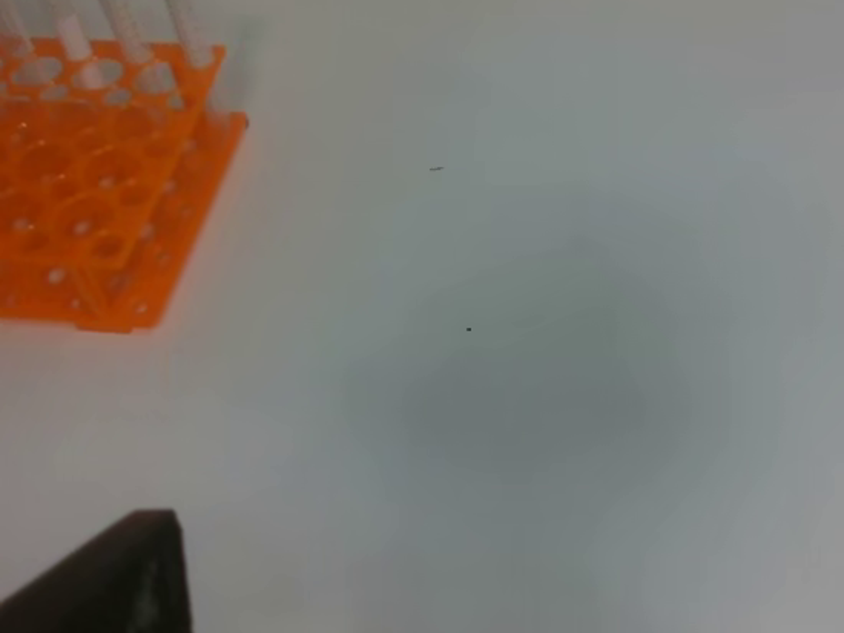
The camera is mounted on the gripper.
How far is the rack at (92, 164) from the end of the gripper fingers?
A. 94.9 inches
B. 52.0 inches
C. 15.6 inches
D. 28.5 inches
C.

